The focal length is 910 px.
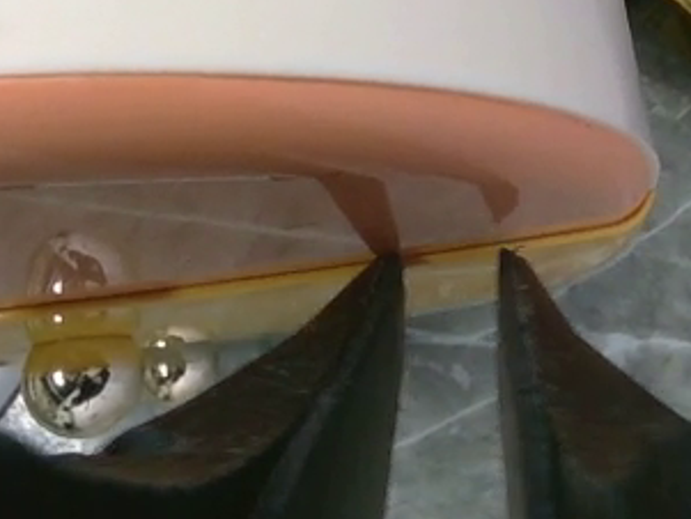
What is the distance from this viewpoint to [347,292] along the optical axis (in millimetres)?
127

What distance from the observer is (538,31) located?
0.362 feet

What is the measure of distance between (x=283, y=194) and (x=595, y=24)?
0.160 ft

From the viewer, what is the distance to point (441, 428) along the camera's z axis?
32.0 centimetres

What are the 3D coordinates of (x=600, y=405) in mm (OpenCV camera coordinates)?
(24, 14, 84)

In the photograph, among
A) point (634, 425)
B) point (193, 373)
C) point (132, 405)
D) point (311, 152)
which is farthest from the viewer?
point (193, 373)

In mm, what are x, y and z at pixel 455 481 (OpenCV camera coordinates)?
(39, 76, 318)

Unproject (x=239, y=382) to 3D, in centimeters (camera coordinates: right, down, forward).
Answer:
(-1.0, 1.2, 9.6)

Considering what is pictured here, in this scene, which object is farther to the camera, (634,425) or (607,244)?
(607,244)

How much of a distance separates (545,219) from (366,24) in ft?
0.18

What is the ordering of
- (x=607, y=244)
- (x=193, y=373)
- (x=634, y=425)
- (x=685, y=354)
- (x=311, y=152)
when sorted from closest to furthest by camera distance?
(x=634, y=425)
(x=311, y=152)
(x=607, y=244)
(x=193, y=373)
(x=685, y=354)

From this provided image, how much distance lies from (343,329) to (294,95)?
31 mm

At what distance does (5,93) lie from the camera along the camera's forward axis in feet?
0.28

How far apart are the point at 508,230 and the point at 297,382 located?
59mm

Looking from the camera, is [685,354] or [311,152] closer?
[311,152]

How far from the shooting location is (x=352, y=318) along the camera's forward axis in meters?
0.12

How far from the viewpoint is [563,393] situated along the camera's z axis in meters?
0.09

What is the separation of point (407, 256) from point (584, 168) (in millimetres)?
40

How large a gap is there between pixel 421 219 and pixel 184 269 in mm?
42

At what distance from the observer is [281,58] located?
9.2 cm

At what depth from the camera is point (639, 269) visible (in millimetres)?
320

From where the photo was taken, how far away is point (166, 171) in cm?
9.8

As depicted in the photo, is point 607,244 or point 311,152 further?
point 607,244
